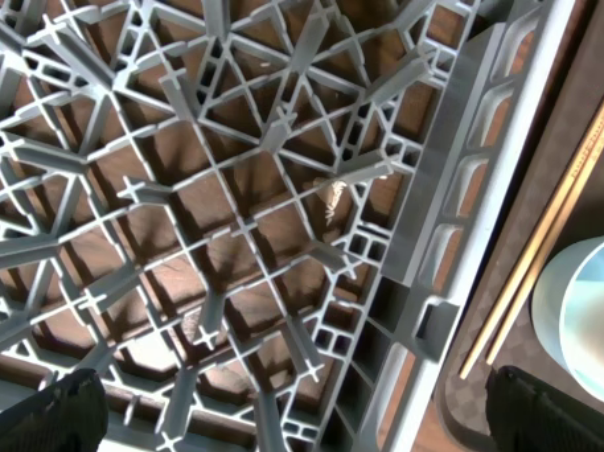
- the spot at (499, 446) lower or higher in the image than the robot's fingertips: lower
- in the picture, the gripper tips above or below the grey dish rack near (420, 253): below
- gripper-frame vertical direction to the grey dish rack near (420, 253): down
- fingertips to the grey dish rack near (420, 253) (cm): 17.6
